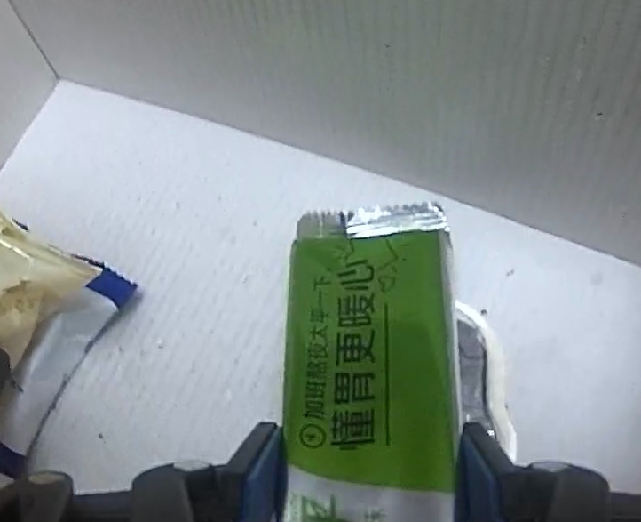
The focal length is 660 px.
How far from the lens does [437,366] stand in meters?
0.147

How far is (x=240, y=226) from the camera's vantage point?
230 millimetres

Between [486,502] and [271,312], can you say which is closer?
[486,502]

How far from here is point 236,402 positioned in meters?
0.204

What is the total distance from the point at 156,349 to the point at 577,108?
0.491 feet

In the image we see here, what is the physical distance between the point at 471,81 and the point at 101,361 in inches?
5.84

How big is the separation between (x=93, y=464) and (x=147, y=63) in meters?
0.143

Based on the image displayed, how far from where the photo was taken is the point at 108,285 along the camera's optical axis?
0.697 feet

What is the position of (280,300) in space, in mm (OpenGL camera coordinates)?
(-13, -13, -216)

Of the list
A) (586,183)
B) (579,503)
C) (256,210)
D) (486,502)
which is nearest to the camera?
(579,503)

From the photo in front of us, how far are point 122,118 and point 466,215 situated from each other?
0.469ft

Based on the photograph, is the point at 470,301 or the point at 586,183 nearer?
the point at 586,183

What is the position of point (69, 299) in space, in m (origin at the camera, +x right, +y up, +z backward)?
(-0.082, -0.012, -0.205)

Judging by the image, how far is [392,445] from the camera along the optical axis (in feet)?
0.449

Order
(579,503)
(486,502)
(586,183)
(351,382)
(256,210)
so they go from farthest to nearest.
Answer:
(256,210)
(586,183)
(351,382)
(486,502)
(579,503)

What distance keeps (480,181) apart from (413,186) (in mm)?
28

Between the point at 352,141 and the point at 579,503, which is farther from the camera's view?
the point at 352,141

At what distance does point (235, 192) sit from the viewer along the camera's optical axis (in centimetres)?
23.5

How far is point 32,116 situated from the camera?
10.48 inches

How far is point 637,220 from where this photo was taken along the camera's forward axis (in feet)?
0.597

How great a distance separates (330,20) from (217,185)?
3.34 inches

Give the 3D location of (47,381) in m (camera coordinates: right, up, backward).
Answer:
(-0.090, -0.039, -0.203)

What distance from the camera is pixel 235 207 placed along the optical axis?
0.233 meters
